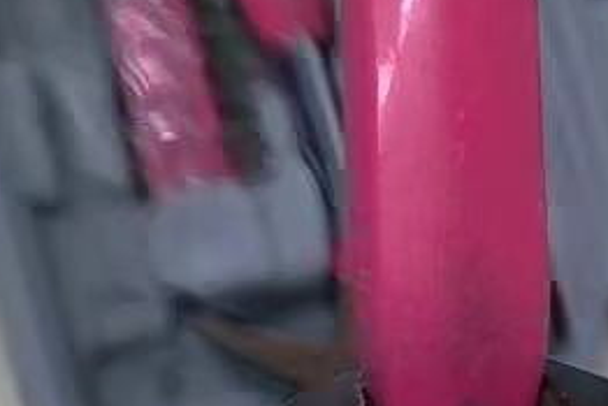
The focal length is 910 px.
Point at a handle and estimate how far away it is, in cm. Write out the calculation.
Location: (446, 247)
Edges: (351, 200), (544, 192)
Size in the image = sqrt((544 - 351)^2 + (200 - 192)^2) = 193 px
True size: about 1.9 cm
Distance from the camera = focal length * true size / size in the image = 910 * 1.9 / 193 = 9.0 cm
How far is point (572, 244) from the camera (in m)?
0.192
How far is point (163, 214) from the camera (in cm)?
18.8
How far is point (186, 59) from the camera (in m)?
0.191
